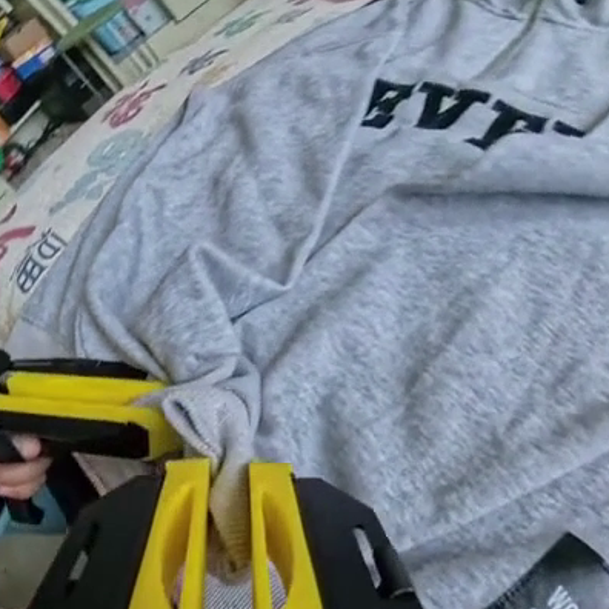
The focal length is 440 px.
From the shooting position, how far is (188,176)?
479 mm

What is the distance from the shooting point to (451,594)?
0.584 ft

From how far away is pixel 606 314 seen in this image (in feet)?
0.834

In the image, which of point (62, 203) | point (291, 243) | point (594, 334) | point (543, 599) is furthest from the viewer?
point (62, 203)

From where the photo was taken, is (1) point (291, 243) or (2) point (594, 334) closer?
(2) point (594, 334)

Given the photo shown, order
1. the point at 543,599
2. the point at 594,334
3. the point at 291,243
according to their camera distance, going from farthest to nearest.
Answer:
the point at 291,243
the point at 594,334
the point at 543,599

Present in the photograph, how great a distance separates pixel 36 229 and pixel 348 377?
1.966 ft

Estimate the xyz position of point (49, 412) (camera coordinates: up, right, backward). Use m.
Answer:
(-0.046, -0.126, -0.190)

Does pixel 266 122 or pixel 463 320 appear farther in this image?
pixel 266 122

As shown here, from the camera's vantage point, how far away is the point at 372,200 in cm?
36.3

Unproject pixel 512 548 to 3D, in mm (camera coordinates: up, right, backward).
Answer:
(-112, 112, -188)

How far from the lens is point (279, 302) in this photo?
1.094 feet

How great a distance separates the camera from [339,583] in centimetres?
7.1

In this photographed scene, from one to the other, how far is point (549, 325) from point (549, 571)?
5.84 inches

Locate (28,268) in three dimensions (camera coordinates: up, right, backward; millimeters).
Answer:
(80, -393, -579)

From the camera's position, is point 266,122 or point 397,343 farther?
point 266,122

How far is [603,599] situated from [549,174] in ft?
0.842

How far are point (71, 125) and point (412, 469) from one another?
3008mm

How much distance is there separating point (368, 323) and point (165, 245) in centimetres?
22.2

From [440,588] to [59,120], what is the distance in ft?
10.509

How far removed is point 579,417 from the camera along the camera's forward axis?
222 mm

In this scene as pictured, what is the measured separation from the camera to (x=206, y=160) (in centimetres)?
49.1

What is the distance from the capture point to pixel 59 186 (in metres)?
0.700
